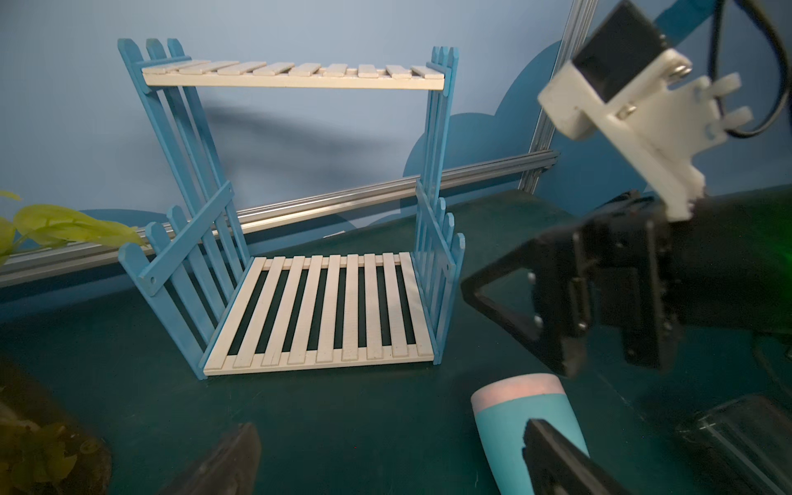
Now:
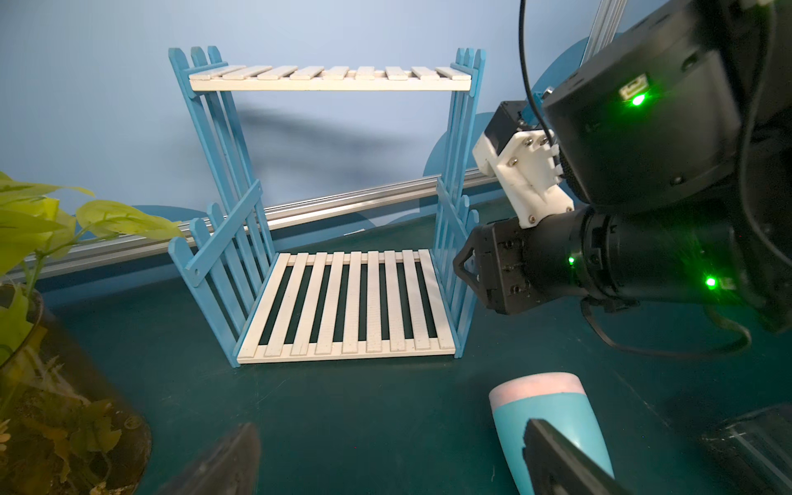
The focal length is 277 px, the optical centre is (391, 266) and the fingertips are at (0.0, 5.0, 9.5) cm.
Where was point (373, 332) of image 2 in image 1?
[349, 339]
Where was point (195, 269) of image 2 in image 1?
[151, 277]
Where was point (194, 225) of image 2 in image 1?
[150, 230]
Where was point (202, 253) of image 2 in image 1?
[159, 259]
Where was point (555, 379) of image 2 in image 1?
[536, 380]
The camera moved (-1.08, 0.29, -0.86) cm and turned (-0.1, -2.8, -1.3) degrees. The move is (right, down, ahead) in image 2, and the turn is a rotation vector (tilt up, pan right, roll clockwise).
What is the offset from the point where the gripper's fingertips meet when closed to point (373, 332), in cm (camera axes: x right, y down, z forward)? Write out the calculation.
Match in image 1: (349, 339)
Lens distortion: small, but non-square pixels can throw off triangulation
Estimated depth: about 35.3 cm
Right of the camera: about -2.2 cm
Down from the camera: about 7.8 cm
Offset = (right, down, depth) - fingertips = (-2.2, 7.8, 35.3) - (0.0, 5.0, 9.5) = (-2.2, 2.8, 25.8) cm
Would the fingertips close on that exact spot? no
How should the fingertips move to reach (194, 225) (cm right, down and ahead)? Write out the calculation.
Match in image 1: (150, 230)
Lens distortion: small
With the camera's turn undone = (150, 230) rotated by (0.1, 2.8, 1.3) degrees = (174, 226)
Parallax in x = 174 - 194 = -20 px
Pixels from centre = 174 - 391 = -217 px
Depth = (focal length * move right - pixels from centre * move ahead) / parallax = (277 * (-1.08) - (-217) * (-0.86)) / (-20) = (-299.16 - 186.62) / (-20) = -485.78 / (-20) = 24.3 cm
Right of the camera = (x - centre x) * depth / focal length = (194 - 391) * 24.3 / 277 = -17.3 cm
Down from the camera = (y - centre y) * depth / focal length = (225 - 266) * 24.3 / 277 = -3.6 cm
Offset = (right, down, depth) - fingertips = (-17.3, -3.6, 24.3) - (0.0, 5.0, 9.5) = (-17.3, -8.6, 14.8) cm
Would the fingertips close on that exact spot? no
